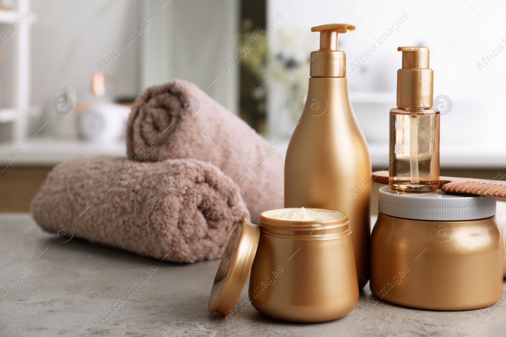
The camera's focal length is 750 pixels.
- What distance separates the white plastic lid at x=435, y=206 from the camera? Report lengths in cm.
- 56.5 cm
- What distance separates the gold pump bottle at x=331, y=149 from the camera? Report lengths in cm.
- 59.7 cm
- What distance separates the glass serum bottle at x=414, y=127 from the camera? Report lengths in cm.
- 58.8 cm
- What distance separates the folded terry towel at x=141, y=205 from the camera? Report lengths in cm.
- 70.6 cm
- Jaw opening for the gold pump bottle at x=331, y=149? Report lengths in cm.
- 6.4 cm
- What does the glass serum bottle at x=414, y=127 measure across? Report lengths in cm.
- 3.8 cm
